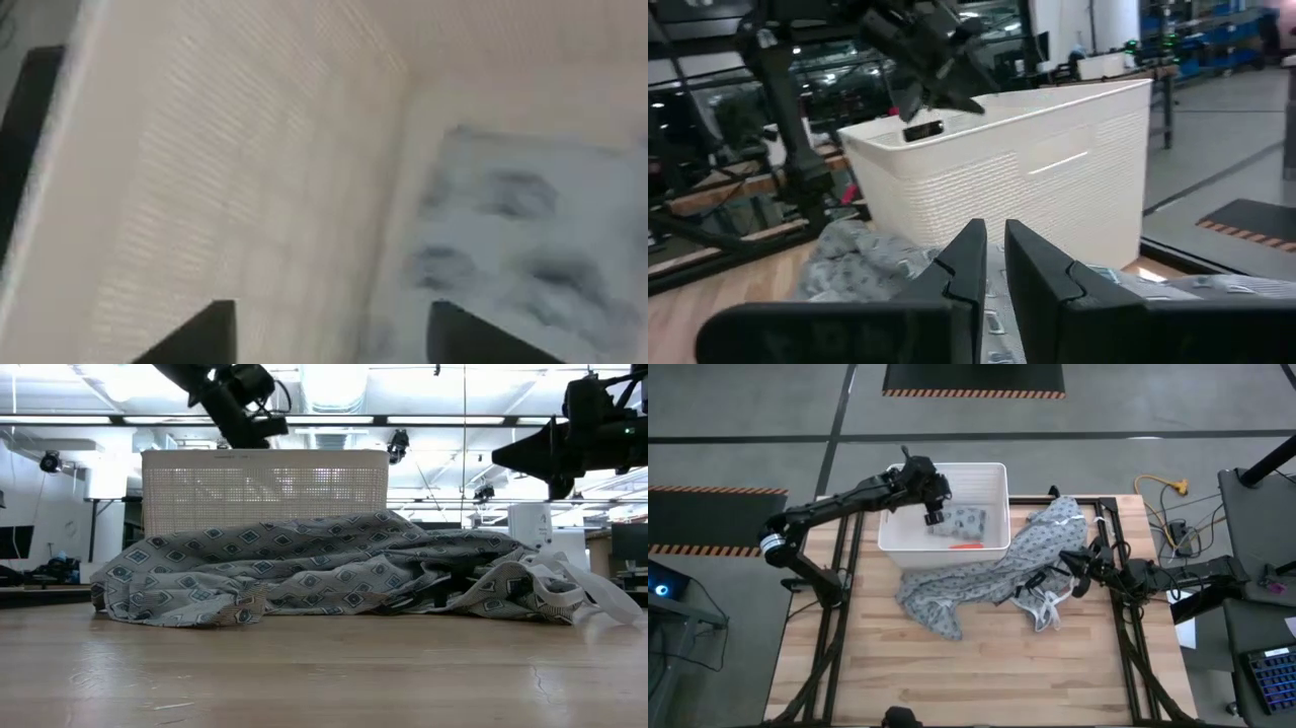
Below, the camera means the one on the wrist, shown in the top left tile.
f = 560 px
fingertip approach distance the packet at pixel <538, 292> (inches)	5
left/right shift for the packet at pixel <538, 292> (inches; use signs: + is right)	4
